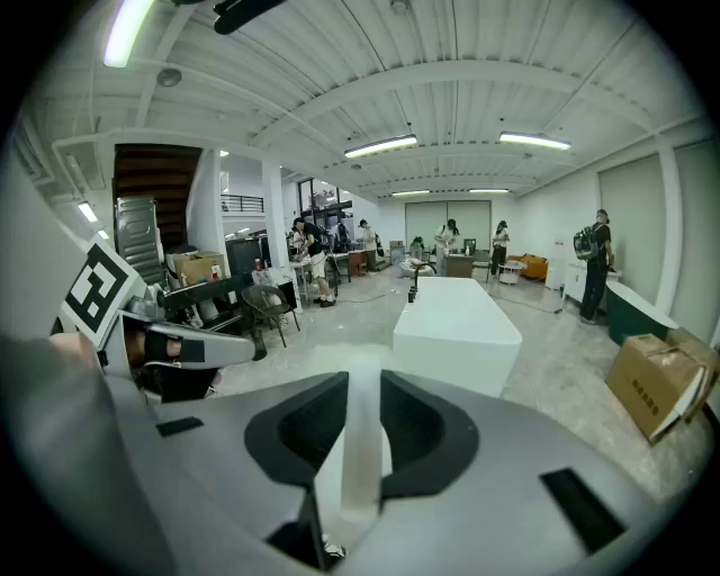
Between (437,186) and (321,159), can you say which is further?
(437,186)

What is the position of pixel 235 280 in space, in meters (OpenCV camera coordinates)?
(-1.388, -0.087, 1.595)

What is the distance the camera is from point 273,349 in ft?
5.657

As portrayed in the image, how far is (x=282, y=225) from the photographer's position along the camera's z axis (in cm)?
261.0

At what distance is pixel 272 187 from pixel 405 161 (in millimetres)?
2936

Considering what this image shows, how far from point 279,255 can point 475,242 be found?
227.33 inches

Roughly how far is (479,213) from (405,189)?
8.977 feet

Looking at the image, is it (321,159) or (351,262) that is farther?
(351,262)

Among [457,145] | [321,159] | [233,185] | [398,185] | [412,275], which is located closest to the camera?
[457,145]

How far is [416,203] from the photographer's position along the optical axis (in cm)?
565.3

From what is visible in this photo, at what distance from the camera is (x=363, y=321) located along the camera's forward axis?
2.285 metres

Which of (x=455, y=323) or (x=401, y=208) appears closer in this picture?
(x=455, y=323)

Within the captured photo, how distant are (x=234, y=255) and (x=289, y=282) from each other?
999 millimetres

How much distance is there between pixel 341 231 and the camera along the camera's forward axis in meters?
5.715

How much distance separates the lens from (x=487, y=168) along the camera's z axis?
310.3 centimetres

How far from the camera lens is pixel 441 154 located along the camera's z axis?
275.9cm

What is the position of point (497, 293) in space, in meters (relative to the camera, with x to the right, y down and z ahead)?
(2.696, 0.088, 2.898)

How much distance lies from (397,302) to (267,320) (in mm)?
2090

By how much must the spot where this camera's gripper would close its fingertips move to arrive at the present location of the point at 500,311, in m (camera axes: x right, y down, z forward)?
(0.999, 0.110, 0.930)

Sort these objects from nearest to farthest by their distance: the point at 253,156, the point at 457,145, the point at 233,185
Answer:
the point at 253,156 → the point at 457,145 → the point at 233,185

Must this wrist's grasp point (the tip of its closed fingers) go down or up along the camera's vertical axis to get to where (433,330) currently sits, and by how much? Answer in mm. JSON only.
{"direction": "down", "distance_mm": 184}

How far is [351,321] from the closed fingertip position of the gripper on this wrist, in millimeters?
2241

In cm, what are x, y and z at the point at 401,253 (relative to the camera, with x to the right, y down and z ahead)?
(133.1, -124.0, 587.3)

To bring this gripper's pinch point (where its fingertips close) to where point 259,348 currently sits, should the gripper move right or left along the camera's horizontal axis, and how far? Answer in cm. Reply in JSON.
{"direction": "left", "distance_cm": 112.0}

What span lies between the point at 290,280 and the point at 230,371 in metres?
1.392

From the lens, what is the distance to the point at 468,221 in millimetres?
5189

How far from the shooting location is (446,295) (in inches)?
56.89
